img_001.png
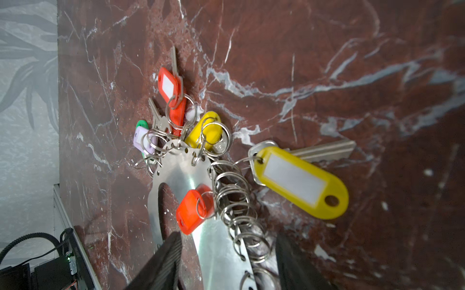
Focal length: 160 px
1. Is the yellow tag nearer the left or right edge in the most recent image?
Right
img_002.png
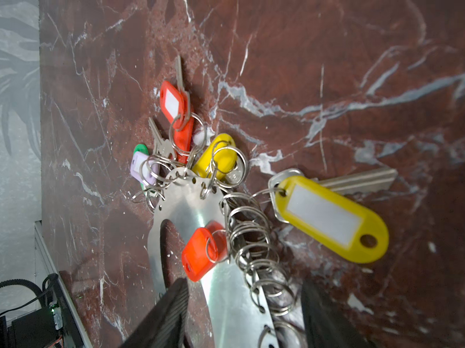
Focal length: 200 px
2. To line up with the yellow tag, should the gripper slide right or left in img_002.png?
Right
